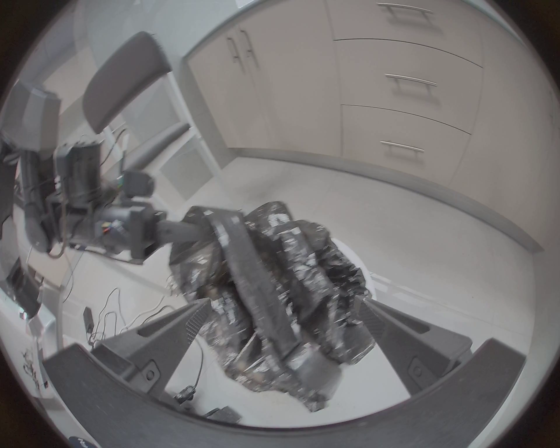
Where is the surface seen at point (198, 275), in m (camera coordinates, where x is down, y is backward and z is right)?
(0.061, -0.160, -0.097)

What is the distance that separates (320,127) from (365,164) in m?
0.259

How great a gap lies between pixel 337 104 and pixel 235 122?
591mm

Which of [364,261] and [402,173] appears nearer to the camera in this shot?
[364,261]

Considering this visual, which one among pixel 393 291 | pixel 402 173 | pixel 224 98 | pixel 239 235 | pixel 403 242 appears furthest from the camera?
pixel 224 98

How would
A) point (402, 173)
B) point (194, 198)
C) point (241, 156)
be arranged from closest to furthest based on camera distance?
point (402, 173)
point (194, 198)
point (241, 156)

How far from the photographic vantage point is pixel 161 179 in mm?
700

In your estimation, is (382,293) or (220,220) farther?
(382,293)

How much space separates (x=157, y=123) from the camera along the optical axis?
0.561m

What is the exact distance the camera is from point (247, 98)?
1.942 ft

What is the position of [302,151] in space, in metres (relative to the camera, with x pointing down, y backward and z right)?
(-0.355, -0.693, 0.106)

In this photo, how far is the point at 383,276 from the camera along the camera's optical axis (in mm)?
384

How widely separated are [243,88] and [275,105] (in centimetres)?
19.6

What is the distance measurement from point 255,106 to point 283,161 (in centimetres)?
36.0

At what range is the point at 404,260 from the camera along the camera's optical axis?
0.391m

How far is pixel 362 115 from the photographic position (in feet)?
1.348

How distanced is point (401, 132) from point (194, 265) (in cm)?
65.4

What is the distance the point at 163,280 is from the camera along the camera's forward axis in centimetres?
54.8

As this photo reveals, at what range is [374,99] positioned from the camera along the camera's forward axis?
347 mm

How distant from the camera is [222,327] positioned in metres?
0.157

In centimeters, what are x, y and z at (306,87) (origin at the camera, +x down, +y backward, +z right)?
(-50.1, -43.6, 9.6)

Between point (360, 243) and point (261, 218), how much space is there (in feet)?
1.359

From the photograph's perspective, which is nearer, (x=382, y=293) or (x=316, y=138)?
(x=382, y=293)
